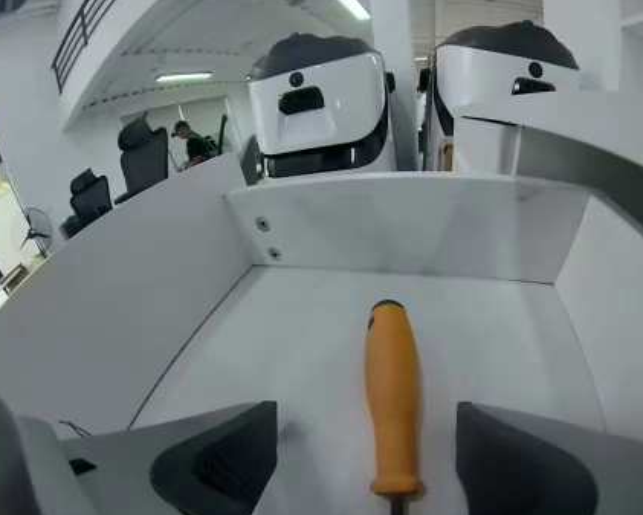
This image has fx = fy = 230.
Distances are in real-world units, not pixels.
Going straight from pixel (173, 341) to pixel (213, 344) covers 3.4 cm.
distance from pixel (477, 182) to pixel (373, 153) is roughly 81.3 cm
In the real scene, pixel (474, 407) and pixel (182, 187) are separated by 23.4 cm, point to point.
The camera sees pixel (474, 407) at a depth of 6.0 cm.
